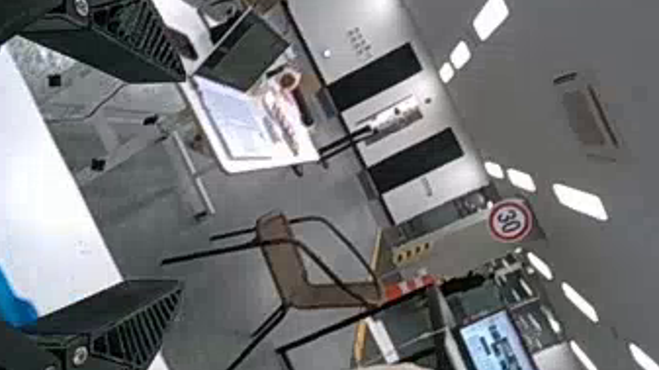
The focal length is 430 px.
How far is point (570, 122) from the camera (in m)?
4.15
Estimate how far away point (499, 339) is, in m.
1.47
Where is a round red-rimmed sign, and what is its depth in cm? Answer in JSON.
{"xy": [511, 216], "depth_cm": 458.1}
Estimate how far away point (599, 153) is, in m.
3.88
